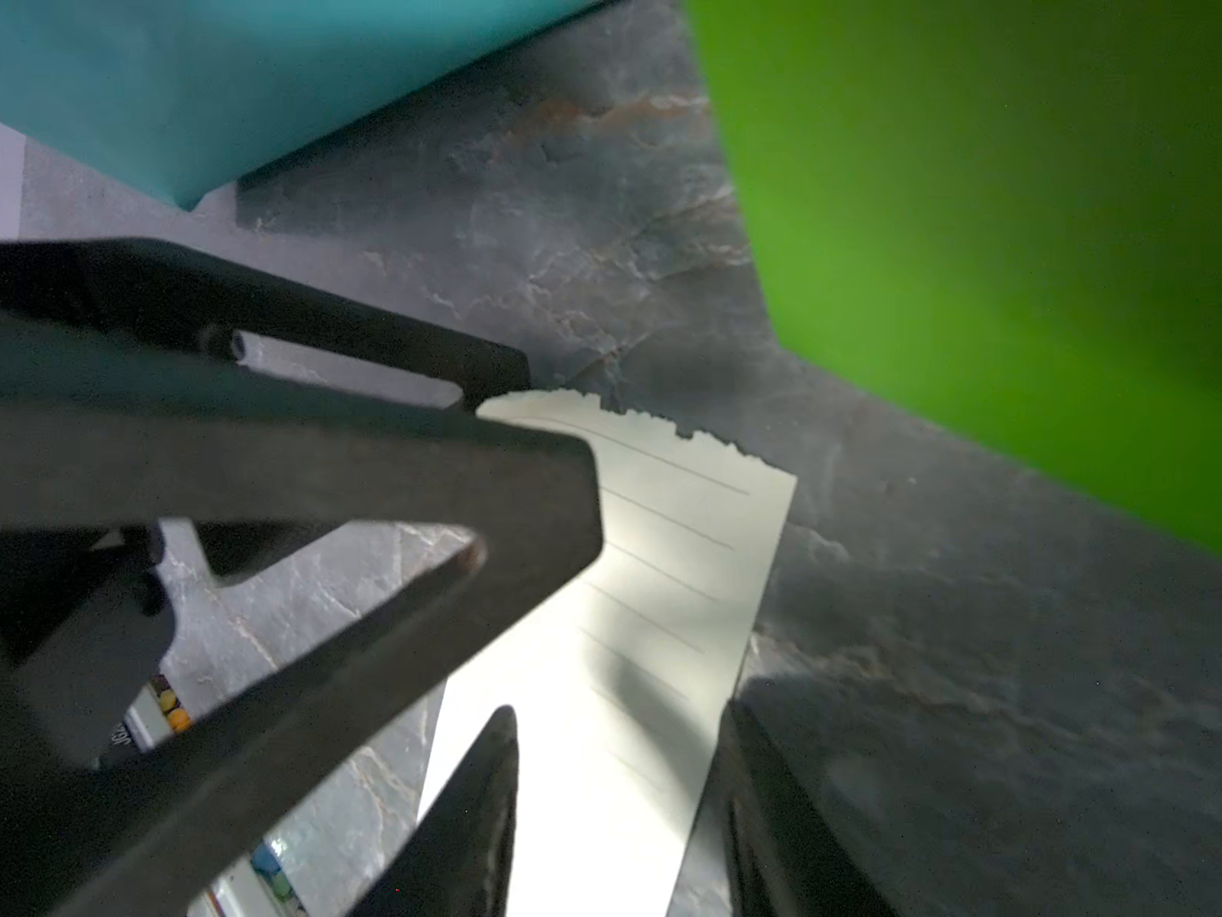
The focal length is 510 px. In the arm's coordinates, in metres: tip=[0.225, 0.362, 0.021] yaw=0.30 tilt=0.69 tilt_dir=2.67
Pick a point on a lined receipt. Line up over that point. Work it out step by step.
Lined receipt: pixel (615, 670)
Going straight down, the gripper lands at: (652, 709)
Offset right in the picture ≈ -0.010 m
Offset up in the picture ≈ 0.005 m
Picture right, in the arm's axes = (cos(yaw), sin(yaw)) = (cos(0.30), sin(0.30)) = (0.955, 0.296)
Picture up, in the arm's axes = (-sin(yaw), cos(yaw)) = (-0.296, 0.955)
Move = offset right · picture right + offset up · picture up = -0.010 · (0.955, 0.296) + 0.005 · (-0.296, 0.955) = (-0.011, 0.002) m
New position = tip + move = (0.225, 0.362) + (-0.011, 0.002) = (0.214, 0.364) m
Distance to move = √((-0.011)² + 0.002²) = 0.011 m
Lined up before the move (within 0.02 m)? 0.011 < 0.02, so yes
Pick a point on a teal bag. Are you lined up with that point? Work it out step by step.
Teal bag: pixel (172, 90)
Going straight down, the gripper lands at: (652, 709)
Offset right in the picture ≈ -0.117 m
Offset up in the picture ≈ 0.135 m
Picture right, in the arm's axes = (cos(yaw), sin(yaw)) = (cos(0.30), sin(0.30)) = (0.955, 0.296)
Picture up, in the arm's axes = (-sin(yaw), cos(yaw)) = (-0.296, 0.955)
Move = offset right · picture right + offset up · picture up = -0.117 · (0.955, 0.296) + 0.135 · (-0.296, 0.955) = (-0.152, 0.094) m
New position = tip + move = (0.225, 0.362) + (-0.152, 0.094) = (0.073, 0.456) m
Distance to move = √((-0.152)² + 0.094²) = 0.179 m
Lined up (within 0.02 m)? 0.179 ≥ 0.02, so no
